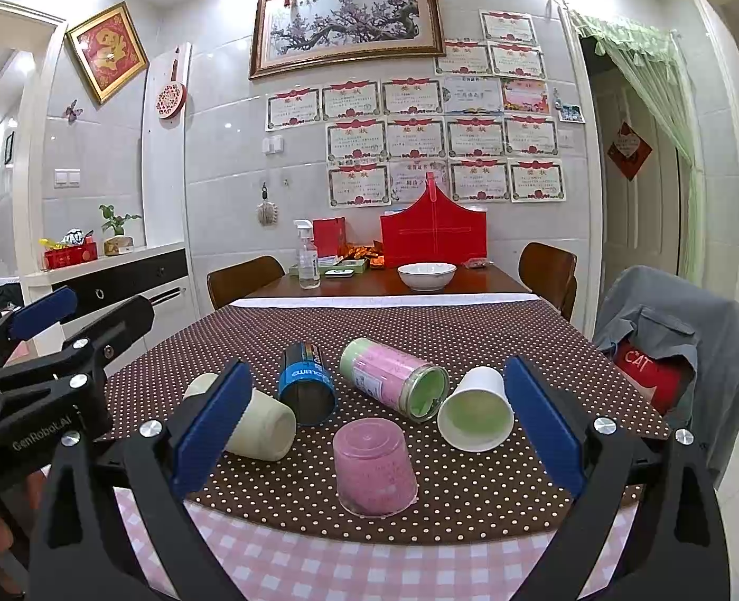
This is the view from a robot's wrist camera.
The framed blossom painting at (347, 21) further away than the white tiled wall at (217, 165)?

no

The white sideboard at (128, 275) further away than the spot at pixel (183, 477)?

yes

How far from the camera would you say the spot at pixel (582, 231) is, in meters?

In camera coordinates, the spot at pixel (582, 231) has a depth of 1.300 m.

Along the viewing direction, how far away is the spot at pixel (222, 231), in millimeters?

The spot at pixel (222, 231) lies at roughly 1534 mm from the camera.

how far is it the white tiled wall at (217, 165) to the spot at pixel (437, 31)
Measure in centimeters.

The vector from the white tiled wall at (217, 165) to the spot at pixel (437, 31) has a length of 127.5 cm.

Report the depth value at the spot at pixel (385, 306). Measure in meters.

The spot at pixel (385, 306) appears at a camera distance of 0.776 m.

